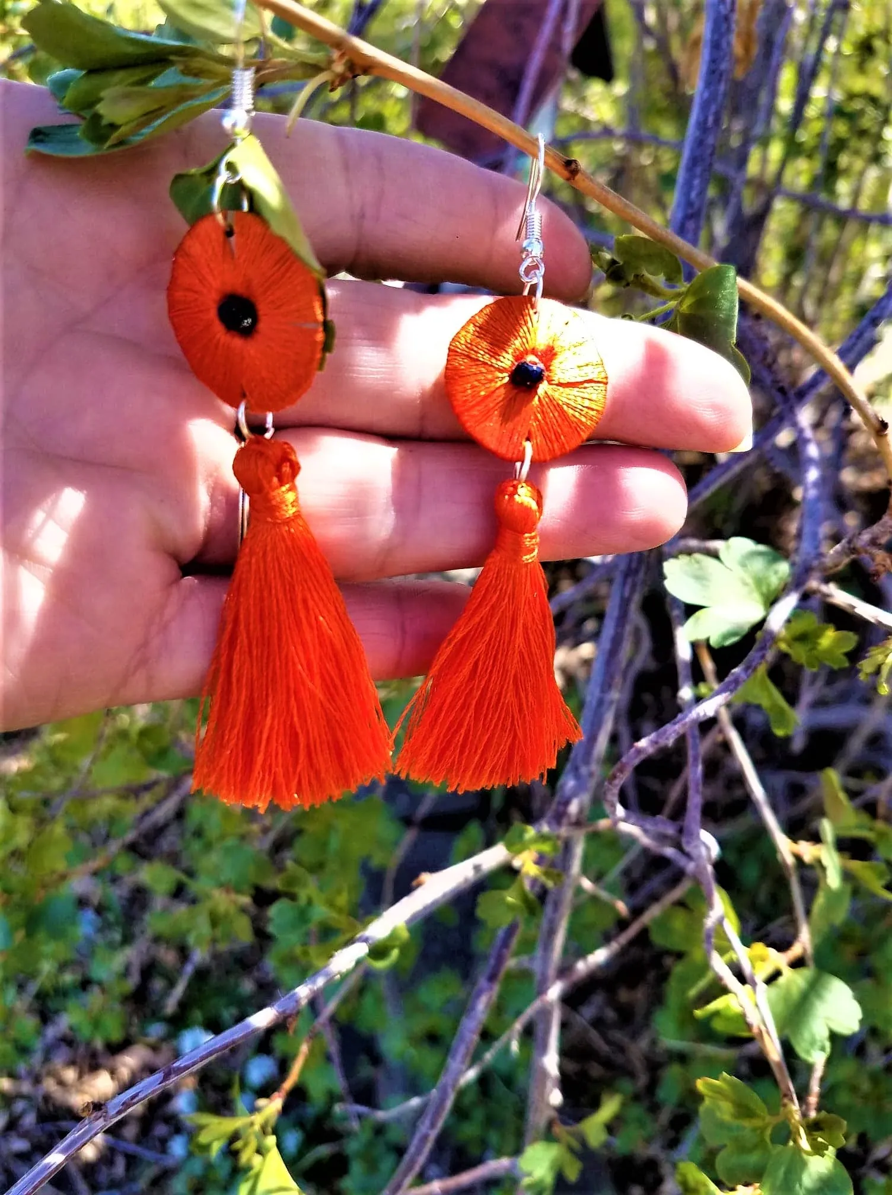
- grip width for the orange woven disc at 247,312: 2.4 centimetres.
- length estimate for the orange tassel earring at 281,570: 9.3 centimetres.
